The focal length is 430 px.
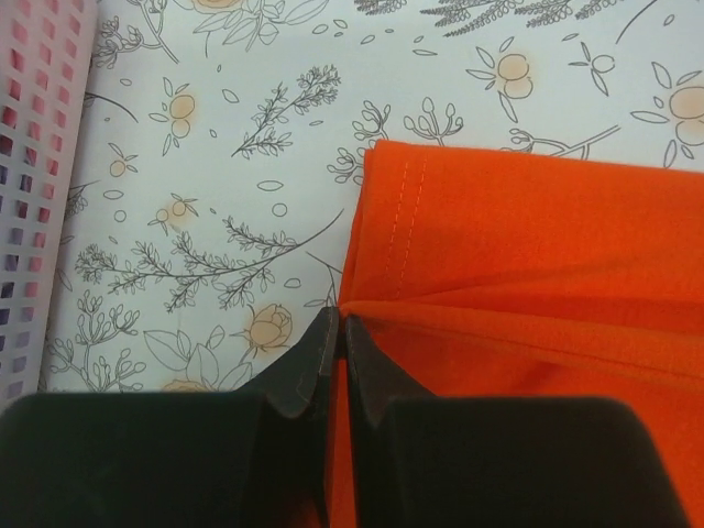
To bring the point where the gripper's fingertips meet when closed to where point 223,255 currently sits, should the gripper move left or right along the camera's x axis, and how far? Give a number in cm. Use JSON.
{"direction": "left", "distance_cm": 4.8}

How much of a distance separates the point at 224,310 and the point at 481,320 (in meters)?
0.101

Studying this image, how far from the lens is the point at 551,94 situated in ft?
0.493

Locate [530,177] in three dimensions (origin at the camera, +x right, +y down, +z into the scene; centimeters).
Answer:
(6.4, -3.1, 14.7)

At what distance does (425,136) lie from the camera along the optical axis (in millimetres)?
161

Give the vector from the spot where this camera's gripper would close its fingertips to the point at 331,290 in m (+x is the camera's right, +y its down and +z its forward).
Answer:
(-0.003, -0.009, 0.017)

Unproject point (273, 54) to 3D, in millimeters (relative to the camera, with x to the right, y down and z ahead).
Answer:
(-30, -90, 181)

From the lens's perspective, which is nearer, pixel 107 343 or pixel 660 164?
pixel 660 164

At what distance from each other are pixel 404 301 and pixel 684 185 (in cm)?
9.7

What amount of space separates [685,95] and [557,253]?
0.066 m

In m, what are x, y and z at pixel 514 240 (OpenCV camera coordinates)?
(0.058, -0.009, 0.147)

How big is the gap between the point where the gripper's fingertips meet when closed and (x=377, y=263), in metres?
0.026

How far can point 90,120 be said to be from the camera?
205mm

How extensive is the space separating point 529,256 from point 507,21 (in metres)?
0.087

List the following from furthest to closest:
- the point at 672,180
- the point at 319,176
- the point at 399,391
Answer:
1. the point at 319,176
2. the point at 672,180
3. the point at 399,391

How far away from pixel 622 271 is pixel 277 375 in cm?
11.7

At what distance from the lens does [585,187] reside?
0.142m

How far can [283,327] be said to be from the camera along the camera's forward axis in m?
0.170

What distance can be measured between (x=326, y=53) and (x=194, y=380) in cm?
14.5

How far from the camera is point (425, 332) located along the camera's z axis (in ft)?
0.492

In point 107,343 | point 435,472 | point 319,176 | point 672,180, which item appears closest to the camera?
point 435,472

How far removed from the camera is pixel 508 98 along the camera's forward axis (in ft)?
0.506

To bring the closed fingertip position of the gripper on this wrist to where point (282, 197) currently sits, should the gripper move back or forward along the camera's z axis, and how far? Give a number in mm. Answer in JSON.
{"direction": "forward", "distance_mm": 25}

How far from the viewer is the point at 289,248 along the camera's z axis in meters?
0.172

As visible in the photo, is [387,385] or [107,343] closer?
[387,385]

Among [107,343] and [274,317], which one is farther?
[107,343]

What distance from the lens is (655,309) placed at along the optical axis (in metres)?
0.136
